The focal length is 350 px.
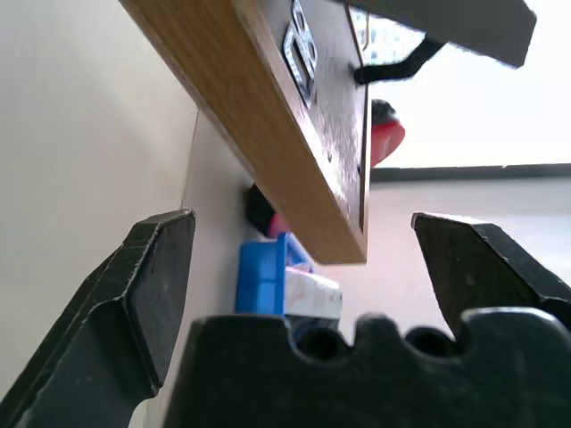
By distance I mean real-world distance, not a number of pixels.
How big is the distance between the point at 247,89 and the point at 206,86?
0.035 feet

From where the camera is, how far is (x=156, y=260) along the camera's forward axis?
0.070 metres

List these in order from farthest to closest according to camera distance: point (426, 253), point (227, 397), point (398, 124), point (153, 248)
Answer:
1. point (398, 124)
2. point (426, 253)
3. point (153, 248)
4. point (227, 397)

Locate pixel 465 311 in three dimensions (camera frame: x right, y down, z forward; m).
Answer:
(0.041, 0.022, 0.078)

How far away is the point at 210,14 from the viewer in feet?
0.257

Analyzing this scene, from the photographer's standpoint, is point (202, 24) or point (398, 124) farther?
point (398, 124)

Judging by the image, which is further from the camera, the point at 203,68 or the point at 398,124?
the point at 398,124

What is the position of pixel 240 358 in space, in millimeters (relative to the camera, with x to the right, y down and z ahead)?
(-5, 19, 46)

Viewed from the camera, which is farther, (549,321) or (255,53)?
(255,53)

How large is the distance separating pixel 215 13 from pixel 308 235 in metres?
0.084

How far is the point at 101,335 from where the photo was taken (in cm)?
5.7

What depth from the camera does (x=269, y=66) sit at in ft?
0.288

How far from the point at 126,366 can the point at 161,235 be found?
0.026 metres

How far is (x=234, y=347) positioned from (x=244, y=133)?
0.068 meters

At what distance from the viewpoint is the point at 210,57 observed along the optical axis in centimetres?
8.6

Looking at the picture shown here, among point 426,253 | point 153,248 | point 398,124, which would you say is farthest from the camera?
point 398,124

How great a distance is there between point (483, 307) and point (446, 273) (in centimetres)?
1.6

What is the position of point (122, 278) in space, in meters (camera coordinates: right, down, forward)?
(-0.028, 0.011, 0.062)

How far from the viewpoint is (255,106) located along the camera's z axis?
95 millimetres

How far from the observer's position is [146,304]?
2.53 inches

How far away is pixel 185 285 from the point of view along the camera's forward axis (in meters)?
0.089

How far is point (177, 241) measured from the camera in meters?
0.086

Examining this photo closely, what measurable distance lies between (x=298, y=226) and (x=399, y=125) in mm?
366
